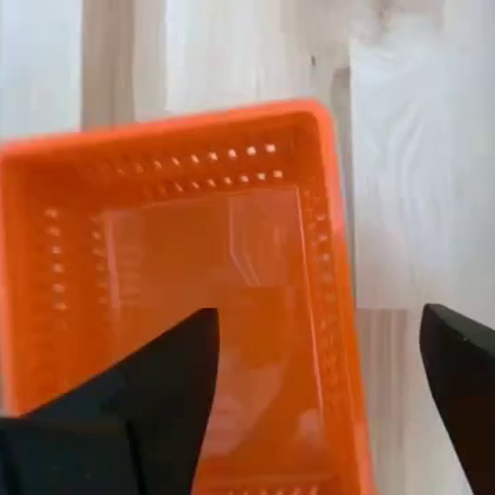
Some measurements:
In this wrist-cam shot, is the orange baskets located at (176, 261) right of the fingers?
[a] Yes [b] No
[b] No
